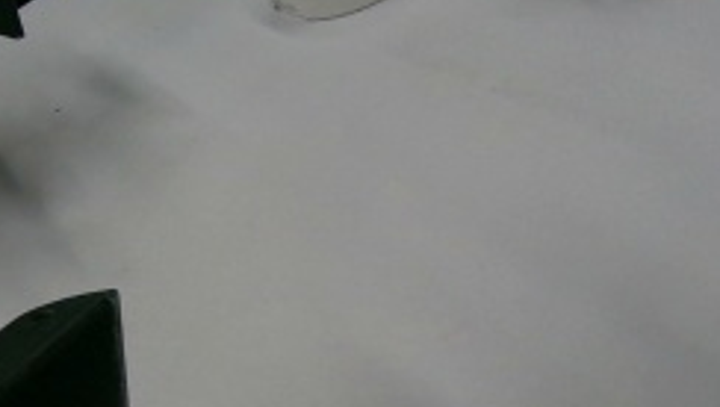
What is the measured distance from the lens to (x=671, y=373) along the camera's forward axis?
0.17 metres

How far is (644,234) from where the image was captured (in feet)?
0.65

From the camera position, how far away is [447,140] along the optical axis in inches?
10.14

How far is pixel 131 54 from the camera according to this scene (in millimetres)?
406

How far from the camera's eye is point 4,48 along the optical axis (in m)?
0.48

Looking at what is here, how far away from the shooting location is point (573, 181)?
22.1 centimetres

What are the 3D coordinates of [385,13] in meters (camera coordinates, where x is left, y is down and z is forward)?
(-0.013, -0.097, 0.339)

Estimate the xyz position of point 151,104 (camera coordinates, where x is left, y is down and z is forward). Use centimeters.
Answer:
(11.3, -5.3, 35.7)

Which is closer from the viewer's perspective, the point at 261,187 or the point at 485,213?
the point at 485,213

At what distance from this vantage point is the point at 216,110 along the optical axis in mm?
330

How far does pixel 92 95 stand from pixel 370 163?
21.0cm

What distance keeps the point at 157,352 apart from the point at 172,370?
0.01 metres

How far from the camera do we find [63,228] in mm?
306

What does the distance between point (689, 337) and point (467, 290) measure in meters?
0.07

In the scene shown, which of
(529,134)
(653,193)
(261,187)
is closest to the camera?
(653,193)

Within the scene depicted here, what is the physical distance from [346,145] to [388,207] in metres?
0.04

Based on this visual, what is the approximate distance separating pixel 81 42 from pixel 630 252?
38.8cm

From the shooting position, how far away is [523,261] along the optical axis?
0.676 ft

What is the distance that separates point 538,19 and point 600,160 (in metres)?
0.09

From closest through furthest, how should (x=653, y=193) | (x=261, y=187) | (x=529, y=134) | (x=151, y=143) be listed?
(x=653, y=193), (x=529, y=134), (x=261, y=187), (x=151, y=143)

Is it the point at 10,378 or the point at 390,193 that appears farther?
the point at 390,193

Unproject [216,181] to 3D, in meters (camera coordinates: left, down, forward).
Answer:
(0.064, -0.009, 0.290)
